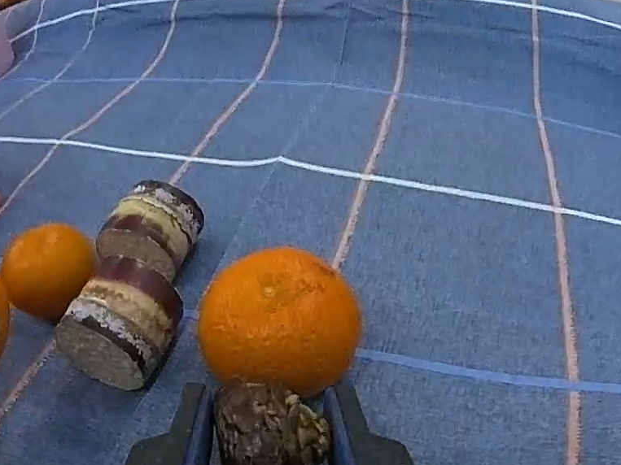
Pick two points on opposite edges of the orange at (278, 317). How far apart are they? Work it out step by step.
True span ≈ 4.5 cm
Edge pixels: (201, 303), (359, 332)
Span in the image = √((359 - 201)² + (332 - 303)²) = 161 px
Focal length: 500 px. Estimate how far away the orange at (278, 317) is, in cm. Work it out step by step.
Distance from the camera = focal length × true span / span in the image = 500 × 4.5 / 161 = 14.0 cm
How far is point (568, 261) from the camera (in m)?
0.171
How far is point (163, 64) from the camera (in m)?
0.342
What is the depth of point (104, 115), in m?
0.297
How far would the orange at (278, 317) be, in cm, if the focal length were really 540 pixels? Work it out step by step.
Distance from the camera = focal length × true span / span in the image = 540 × 4.5 / 161 = 15.1 cm
